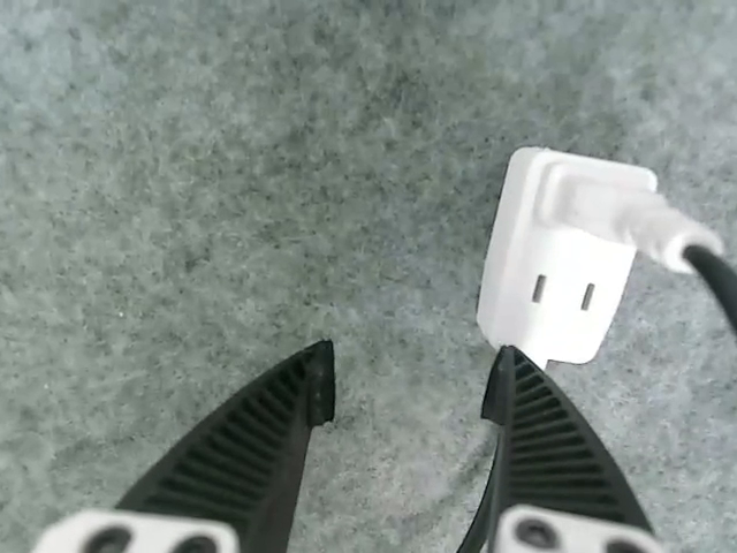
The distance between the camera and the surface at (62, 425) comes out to 15 cm.
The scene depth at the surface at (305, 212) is 14 cm.
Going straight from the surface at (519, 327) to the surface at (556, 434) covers 4 cm.
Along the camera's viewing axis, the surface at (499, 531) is 7 cm out.
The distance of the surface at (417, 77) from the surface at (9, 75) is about 10 cm.
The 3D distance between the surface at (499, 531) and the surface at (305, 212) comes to 9 cm.
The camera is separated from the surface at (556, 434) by 10 cm.
